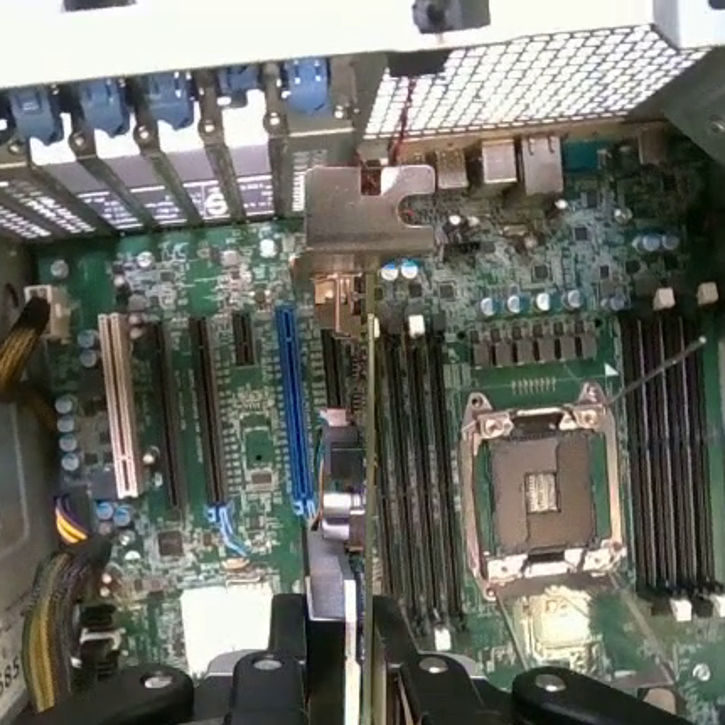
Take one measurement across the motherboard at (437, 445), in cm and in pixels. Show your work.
Real size ≈ 31.7 cm
Opposite edges: (59, 465), (719, 431)
Size in the image = √((719 − 59)² + (465 − 431)²) = 661 px
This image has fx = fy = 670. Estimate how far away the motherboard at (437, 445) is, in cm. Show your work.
Distance = focal length × real size / size in the image = 670 × 31.7 / 661 = 32.1 cm
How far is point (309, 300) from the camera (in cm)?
31.7
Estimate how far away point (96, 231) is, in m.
0.307
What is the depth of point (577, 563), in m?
0.320
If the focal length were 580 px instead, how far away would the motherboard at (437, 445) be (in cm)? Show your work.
Distance = focal length × real size / size in the image = 580 × 31.7 / 661 = 27.8 cm
